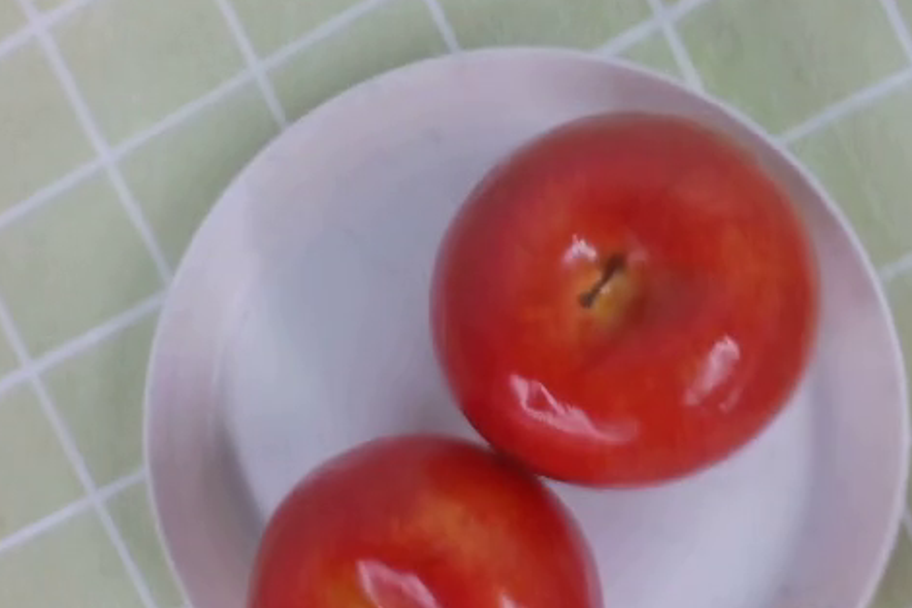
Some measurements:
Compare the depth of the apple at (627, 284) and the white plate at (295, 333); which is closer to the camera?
the apple

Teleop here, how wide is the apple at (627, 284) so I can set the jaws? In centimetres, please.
7.8 centimetres

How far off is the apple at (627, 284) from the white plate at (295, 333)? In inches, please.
4.6 inches

